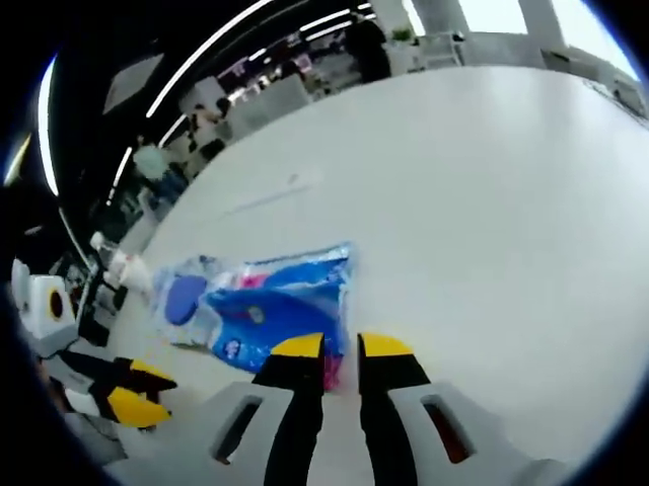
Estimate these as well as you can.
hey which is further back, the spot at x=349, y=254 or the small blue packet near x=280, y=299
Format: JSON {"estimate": "spot at x=349, y=254"}
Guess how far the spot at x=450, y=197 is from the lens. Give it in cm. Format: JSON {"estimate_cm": 16.7}
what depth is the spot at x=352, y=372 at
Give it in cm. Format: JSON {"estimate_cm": 11.4}
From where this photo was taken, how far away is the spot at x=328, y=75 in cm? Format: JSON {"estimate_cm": 224.8}
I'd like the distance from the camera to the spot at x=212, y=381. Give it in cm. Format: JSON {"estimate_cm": 14.1}
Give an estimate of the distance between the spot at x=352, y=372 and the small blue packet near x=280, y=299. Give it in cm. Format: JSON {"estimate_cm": 6.8}
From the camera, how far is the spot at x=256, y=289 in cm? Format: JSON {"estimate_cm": 14.5}
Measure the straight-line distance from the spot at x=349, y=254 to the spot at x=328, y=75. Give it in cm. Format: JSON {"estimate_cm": 300.8}
